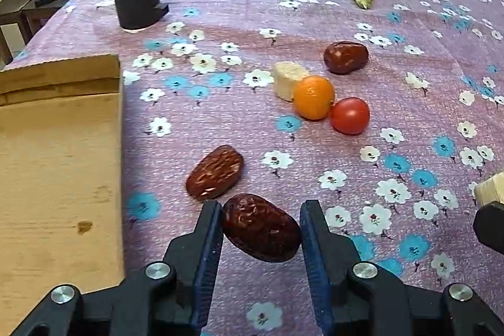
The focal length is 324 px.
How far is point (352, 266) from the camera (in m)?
0.079
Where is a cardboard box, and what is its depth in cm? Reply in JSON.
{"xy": [15, 160], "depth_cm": 20.8}
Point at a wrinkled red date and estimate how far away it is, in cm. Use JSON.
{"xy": [262, 227], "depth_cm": 10.9}
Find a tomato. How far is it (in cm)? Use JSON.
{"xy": [350, 114], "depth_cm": 24.7}
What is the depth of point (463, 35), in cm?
40.5
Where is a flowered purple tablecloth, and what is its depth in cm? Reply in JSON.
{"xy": [434, 56], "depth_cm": 34.8}
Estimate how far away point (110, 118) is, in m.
0.255
